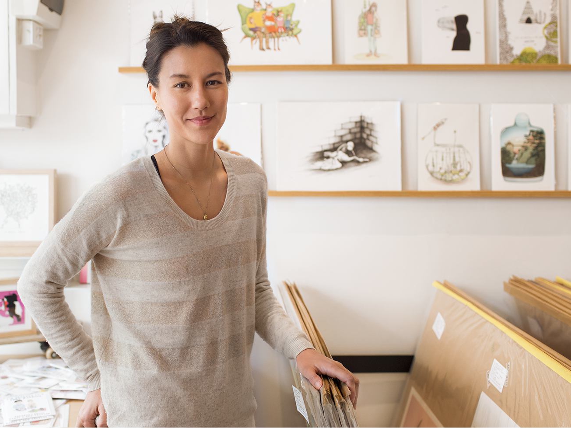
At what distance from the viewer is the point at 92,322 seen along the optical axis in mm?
1115

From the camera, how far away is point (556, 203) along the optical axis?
2.11 m

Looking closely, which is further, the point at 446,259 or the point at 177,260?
the point at 446,259

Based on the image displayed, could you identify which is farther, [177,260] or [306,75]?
[306,75]

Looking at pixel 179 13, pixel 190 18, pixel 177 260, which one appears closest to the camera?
pixel 177 260

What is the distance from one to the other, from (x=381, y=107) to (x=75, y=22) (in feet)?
4.04

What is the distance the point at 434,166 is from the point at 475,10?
2.03 feet

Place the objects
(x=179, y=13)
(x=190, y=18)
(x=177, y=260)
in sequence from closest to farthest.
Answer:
(x=177, y=260)
(x=190, y=18)
(x=179, y=13)

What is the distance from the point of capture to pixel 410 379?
2.05 metres

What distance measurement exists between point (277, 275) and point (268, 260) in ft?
0.22

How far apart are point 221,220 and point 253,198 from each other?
0.13 metres

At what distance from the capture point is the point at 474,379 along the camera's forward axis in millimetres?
1635

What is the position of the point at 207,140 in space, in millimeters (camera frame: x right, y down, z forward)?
(-161, -151, 1046)

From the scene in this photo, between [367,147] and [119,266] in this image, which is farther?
[367,147]

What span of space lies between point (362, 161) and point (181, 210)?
1.11 m

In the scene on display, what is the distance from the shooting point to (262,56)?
77.5 inches

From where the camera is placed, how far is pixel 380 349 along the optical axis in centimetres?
209

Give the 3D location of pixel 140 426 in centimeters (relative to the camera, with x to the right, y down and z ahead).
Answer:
(-31, 45, 107)

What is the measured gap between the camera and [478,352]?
166 centimetres

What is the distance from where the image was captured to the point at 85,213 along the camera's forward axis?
3.27 ft

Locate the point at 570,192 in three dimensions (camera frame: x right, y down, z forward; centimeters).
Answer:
(110, -8, 208)

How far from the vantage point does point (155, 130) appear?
1972mm

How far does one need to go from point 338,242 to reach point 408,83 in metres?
0.68
